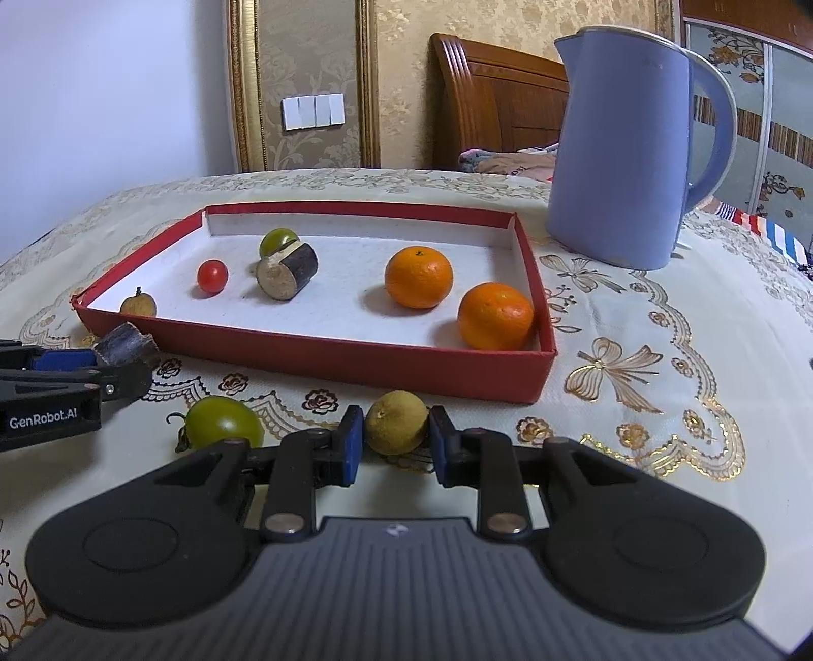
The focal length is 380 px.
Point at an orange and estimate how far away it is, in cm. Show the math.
Location: (419, 276)
Endpoints: (384, 273), (452, 281)
Size in pixels = √((452 − 384)² + (281 − 273)²) = 68 px
Actual size ≈ 4.3 cm
Depth = focal length × actual size / size in pixels = 380 × 4.3 / 68 = 24.0 cm
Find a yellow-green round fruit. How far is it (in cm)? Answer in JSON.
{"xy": [396, 423], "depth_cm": 13.5}
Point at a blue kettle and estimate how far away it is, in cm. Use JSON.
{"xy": [622, 191], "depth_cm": 28.8}
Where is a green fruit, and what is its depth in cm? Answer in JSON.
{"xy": [278, 237], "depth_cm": 28.7}
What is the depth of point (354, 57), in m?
0.875
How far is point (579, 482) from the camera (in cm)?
6.5
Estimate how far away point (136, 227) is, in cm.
44.1
